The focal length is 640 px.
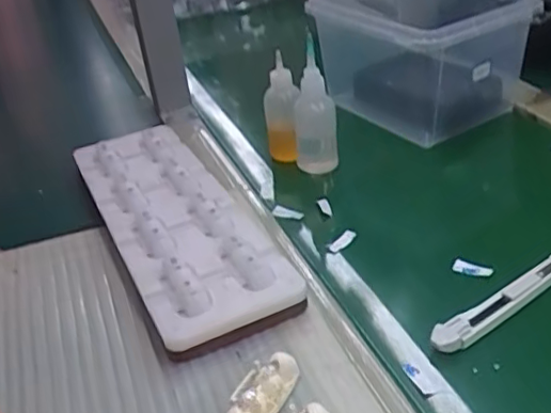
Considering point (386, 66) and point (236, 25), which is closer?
point (386, 66)

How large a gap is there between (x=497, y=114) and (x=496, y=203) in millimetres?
99

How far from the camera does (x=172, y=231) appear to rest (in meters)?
0.504

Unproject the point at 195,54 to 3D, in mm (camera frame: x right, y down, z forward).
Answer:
(-143, -272, 1155)

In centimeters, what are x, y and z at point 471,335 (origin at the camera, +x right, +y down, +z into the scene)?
(12.3, 8.1, 39.8)

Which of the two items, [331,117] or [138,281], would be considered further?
[331,117]

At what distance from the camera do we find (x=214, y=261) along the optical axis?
18.26 inches

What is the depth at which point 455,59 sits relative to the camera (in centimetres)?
58.6

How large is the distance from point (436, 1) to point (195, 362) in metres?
0.563

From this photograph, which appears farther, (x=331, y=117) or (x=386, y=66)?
(x=386, y=66)

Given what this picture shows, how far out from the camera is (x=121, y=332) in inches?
17.69

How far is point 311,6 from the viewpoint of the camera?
693 mm

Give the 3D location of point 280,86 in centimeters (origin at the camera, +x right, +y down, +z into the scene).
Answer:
(0.5, -11.3, 60.6)

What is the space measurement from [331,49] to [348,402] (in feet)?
1.510

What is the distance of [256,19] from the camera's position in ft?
3.794

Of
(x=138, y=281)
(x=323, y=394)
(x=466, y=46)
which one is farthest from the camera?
(x=466, y=46)

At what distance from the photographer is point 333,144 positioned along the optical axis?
0.604 metres

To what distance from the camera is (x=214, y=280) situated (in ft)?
1.468

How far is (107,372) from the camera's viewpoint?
430mm

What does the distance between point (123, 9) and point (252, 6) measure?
0.754ft

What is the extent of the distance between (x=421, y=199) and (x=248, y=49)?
0.602 meters

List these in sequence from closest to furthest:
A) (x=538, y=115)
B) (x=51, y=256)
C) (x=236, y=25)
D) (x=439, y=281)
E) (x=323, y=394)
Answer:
(x=323, y=394) → (x=51, y=256) → (x=538, y=115) → (x=439, y=281) → (x=236, y=25)

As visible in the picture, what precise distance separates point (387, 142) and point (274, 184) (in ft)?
0.386
